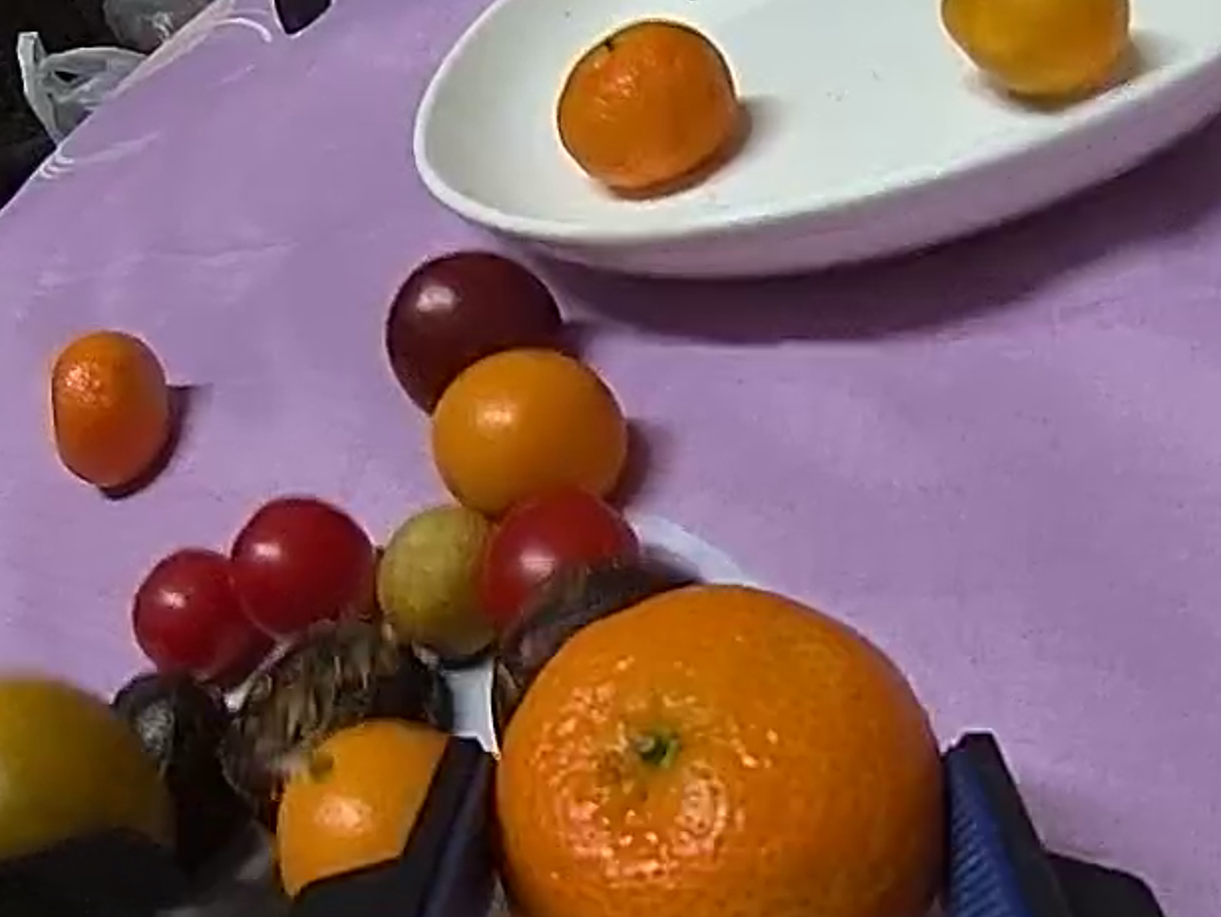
Query: The small orange at (x=651, y=108) is the goal; which way does the yellow-green fruit at (x=32, y=762) move relative to the camera: farther or closer?
Options: farther | closer
Result: farther
Query: Which horizontal direction does the small orange at (x=651, y=108) take toward the yellow-green fruit at (x=32, y=762) in this image, right or left?
Options: left | right
Result: left
Query: In this gripper camera view, is the small orange at (x=651, y=108) too wide to fit between fingers that open to 0.03 meters?
Options: Yes | No
Result: Yes
Query: To land on the yellow-green fruit at (x=32, y=762), should the small orange at (x=651, y=108) move up or down on screen?
Options: up | down
Result: down
